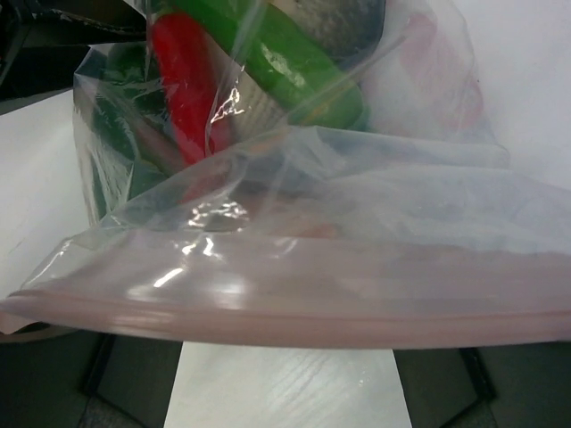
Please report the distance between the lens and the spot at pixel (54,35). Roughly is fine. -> Approx. 167 mm.
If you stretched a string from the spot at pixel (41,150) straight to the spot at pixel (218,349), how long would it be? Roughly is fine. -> Approx. 189 mm.
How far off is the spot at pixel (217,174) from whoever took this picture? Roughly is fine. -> Approx. 180 mm.
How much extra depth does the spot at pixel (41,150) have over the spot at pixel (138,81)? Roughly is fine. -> Approx. 46 mm.
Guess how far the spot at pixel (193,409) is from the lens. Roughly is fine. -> Approx. 203 mm.
